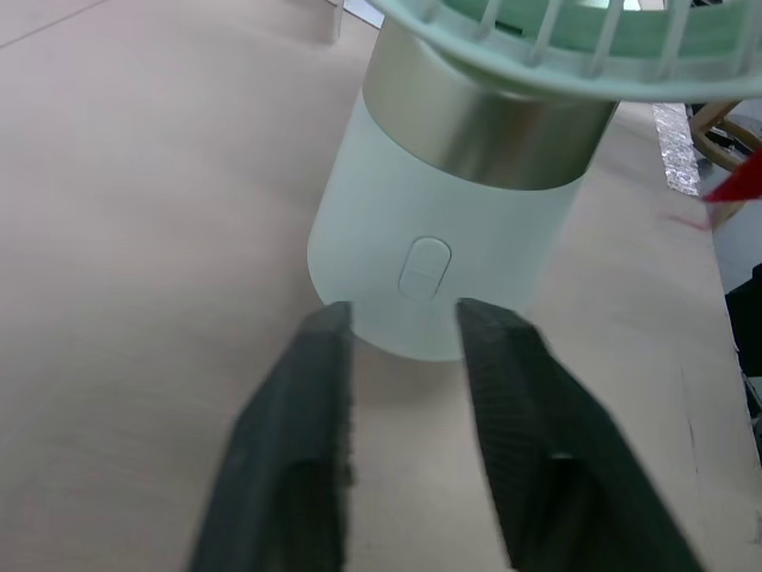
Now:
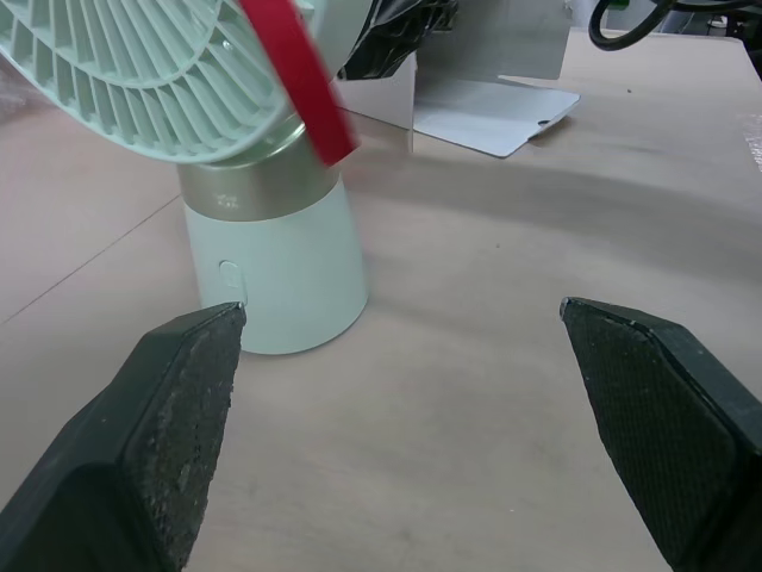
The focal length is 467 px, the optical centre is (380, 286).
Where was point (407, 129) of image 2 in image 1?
[336, 5]
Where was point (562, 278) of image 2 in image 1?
hidden
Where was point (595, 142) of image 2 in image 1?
hidden
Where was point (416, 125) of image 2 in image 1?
[345, 3]
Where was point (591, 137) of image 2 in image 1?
hidden
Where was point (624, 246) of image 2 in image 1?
hidden
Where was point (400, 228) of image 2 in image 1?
[318, 110]
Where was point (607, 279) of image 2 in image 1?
hidden
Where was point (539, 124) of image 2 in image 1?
hidden
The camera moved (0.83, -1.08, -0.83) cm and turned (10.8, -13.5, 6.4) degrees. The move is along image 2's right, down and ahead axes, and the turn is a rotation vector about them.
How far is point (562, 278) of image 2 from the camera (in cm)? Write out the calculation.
Match in image 1: hidden, so can't triangulate
Depth by eye: about 24.0 cm
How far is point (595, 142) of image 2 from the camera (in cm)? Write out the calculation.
Match in image 1: hidden, so can't triangulate
Depth by eye: about 36.7 cm
